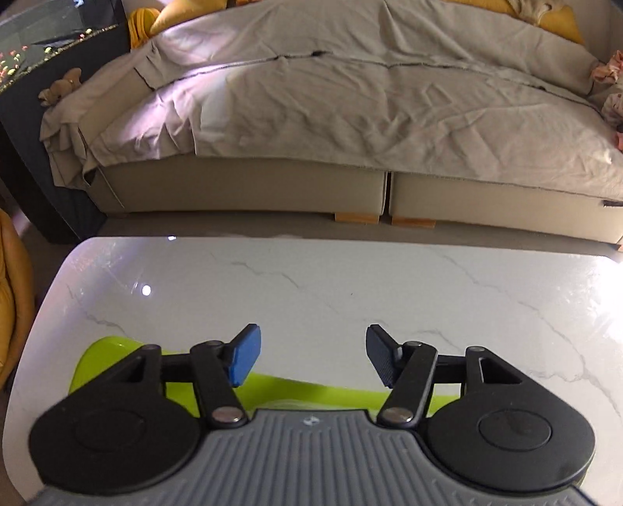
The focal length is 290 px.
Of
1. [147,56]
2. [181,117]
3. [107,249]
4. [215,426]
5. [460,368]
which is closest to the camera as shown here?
[215,426]

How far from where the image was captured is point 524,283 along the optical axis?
1.056 feet

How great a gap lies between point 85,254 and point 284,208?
0.591 m

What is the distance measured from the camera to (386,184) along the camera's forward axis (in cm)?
80.1

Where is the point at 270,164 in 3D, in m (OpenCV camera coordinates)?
(-0.115, -0.273, 0.767)

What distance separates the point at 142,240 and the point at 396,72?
2.983ft

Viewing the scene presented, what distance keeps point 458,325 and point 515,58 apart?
4.125 feet

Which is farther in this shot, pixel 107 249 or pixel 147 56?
pixel 147 56

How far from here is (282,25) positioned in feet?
2.927

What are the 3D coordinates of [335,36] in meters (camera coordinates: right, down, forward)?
(0.095, -0.921, 0.906)

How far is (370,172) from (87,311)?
73.0 cm

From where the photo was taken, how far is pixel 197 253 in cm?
41.5

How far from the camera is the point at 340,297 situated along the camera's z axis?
346mm

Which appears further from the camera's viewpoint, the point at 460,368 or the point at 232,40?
the point at 232,40

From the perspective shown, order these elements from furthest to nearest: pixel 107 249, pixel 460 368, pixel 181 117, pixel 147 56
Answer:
pixel 147 56 > pixel 181 117 > pixel 107 249 > pixel 460 368

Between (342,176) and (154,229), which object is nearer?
(342,176)

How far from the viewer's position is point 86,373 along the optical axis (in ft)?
0.431

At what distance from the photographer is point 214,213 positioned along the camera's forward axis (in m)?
1.010

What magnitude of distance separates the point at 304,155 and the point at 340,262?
45.2 cm

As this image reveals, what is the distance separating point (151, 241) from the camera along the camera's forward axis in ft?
1.468

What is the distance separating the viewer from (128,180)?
0.878 meters

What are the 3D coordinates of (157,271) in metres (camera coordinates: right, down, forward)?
(-0.238, 0.011, 0.404)

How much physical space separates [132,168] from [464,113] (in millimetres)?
1038
